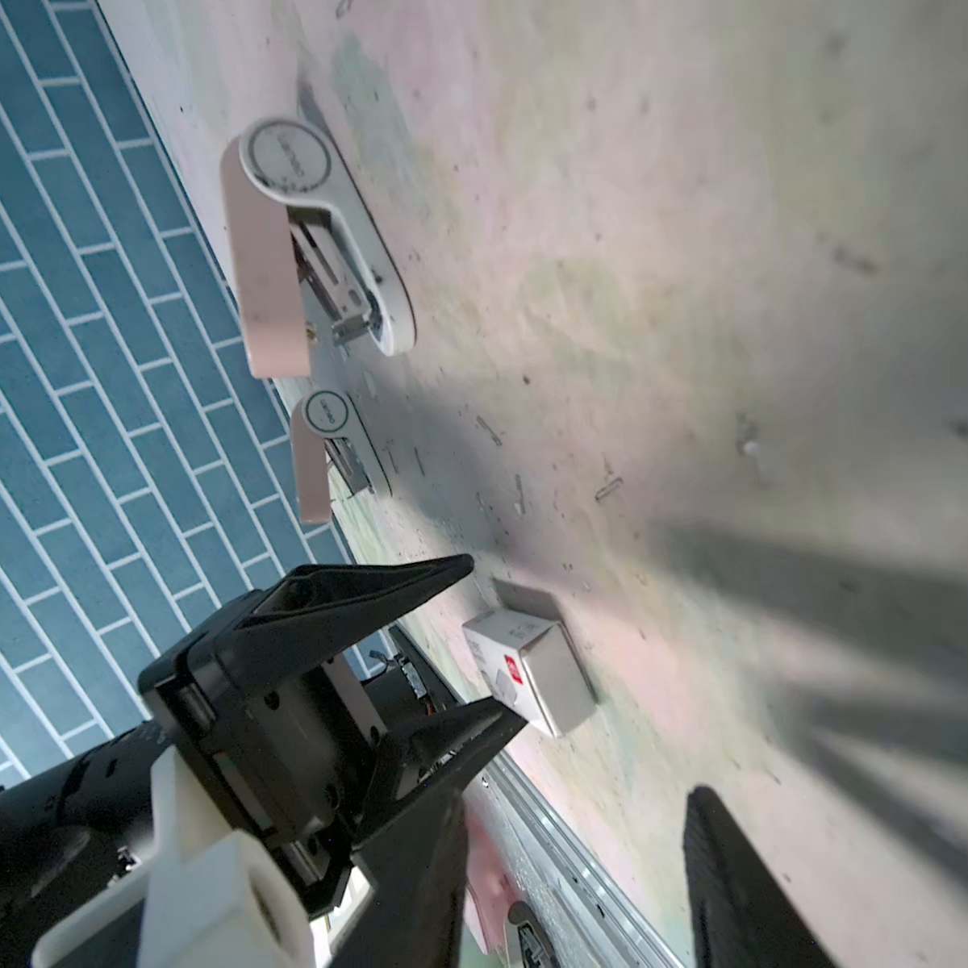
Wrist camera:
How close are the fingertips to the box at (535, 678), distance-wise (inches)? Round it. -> 3 inches in a straight line.
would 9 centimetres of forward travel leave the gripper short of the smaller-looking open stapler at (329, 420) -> yes
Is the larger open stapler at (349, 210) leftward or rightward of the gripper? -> The larger open stapler at (349, 210)? left.
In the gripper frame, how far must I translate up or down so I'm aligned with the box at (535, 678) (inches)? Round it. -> It's 1 inch down in the gripper's frame.
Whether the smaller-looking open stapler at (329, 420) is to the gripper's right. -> no
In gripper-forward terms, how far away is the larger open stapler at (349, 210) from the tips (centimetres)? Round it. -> About 12 centimetres.
